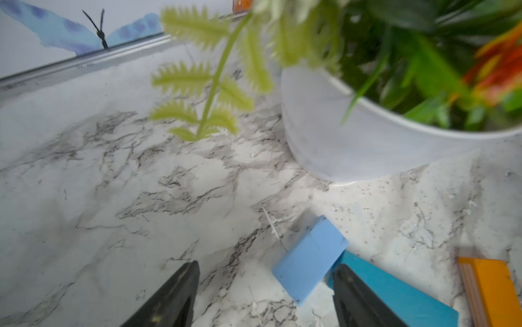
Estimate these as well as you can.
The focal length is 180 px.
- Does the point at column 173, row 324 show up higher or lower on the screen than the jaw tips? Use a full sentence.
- In the image, the point at column 173, row 324 appears lower than the jaw tips.
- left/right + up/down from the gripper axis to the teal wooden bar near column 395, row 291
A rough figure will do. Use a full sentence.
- To center the teal wooden bar near column 395, row 291 on the tool axis, the gripper moves 10 cm to the right and 5 cm down.
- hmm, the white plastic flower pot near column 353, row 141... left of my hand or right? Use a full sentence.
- In the photo, the white plastic flower pot near column 353, row 141 is found to the right of the gripper.
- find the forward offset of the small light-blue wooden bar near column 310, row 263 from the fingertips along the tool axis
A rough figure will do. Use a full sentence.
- The axial distance from the jaws to the small light-blue wooden bar near column 310, row 263 is 3 cm.
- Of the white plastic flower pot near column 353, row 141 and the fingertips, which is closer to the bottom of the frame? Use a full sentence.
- The fingertips are nearer the bottom of the frame than the white plastic flower pot near column 353, row 141.
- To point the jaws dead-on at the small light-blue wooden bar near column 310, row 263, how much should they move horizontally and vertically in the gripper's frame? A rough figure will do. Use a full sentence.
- Aligning the claw with the small light-blue wooden bar near column 310, row 263 in the gripper's own frame takes 4 cm to the right and 4 cm down.
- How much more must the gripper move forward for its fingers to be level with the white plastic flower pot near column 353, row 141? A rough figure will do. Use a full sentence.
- The forward offset of the white plastic flower pot near column 353, row 141 from the gripper's fingertips along the tool axis is 2 cm.
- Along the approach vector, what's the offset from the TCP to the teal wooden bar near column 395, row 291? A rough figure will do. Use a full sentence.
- The remaining forward travel before the fingers are even with the teal wooden bar near column 395, row 291 is 2 cm.
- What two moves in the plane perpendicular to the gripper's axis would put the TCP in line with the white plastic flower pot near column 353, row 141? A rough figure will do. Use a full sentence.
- To line the gripper up with the white plastic flower pot near column 353, row 141 in its own frame, it should move 4 cm to the right and 6 cm up.
